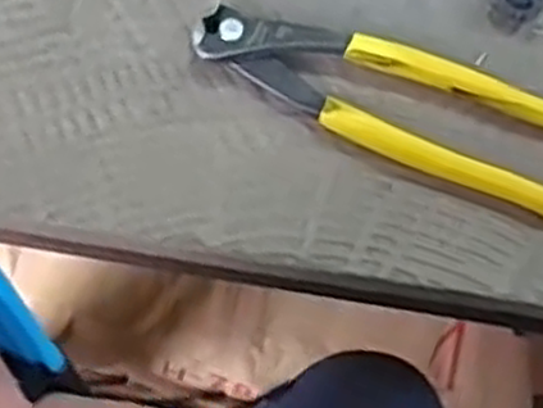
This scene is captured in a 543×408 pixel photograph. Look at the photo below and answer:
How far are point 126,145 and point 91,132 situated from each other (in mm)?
15

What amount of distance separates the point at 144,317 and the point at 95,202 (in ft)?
1.90

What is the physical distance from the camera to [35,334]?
0.591 feet

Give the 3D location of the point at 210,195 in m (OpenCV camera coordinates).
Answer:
(-0.024, -0.003, 0.363)

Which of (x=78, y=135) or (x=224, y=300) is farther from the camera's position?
(x=224, y=300)

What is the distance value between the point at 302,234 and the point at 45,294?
61.8cm

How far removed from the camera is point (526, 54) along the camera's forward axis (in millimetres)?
403

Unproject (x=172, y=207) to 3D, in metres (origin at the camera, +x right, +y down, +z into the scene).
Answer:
(-0.039, 0.001, 0.360)

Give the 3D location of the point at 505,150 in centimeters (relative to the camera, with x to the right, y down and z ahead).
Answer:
(9.7, -2.2, 38.3)

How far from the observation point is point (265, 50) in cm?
37.6

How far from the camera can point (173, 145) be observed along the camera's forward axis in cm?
36.9

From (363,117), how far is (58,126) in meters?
0.12

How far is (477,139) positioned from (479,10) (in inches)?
2.60

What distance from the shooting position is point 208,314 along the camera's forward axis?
36.14 inches

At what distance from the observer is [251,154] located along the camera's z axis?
370mm

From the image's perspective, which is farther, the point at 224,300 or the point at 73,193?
the point at 224,300

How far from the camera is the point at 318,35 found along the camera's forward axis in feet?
1.27

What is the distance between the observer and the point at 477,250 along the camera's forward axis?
363mm

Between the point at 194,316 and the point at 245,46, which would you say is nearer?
the point at 245,46

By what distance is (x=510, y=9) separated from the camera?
1.329ft

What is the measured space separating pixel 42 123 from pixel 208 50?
0.07 m
